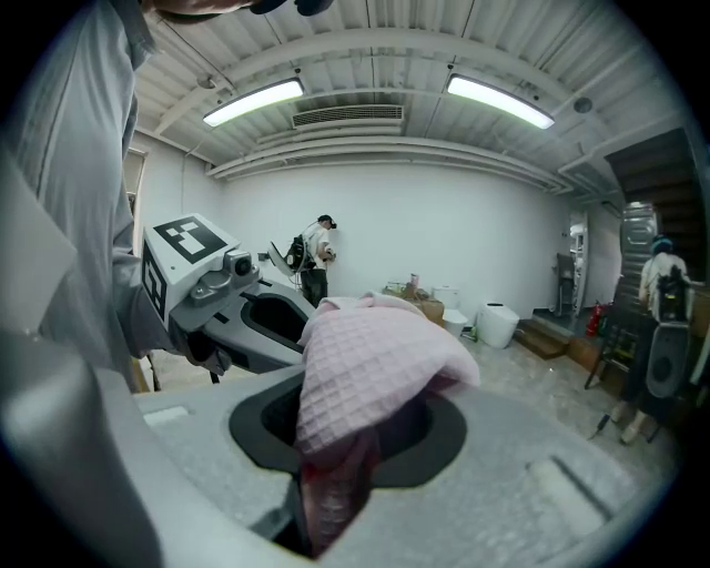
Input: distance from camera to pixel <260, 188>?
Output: 2.42 metres
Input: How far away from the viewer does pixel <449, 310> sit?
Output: 2.02 metres
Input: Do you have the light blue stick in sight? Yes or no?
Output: No
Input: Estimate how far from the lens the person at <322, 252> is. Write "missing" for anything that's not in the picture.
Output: 1.76 metres
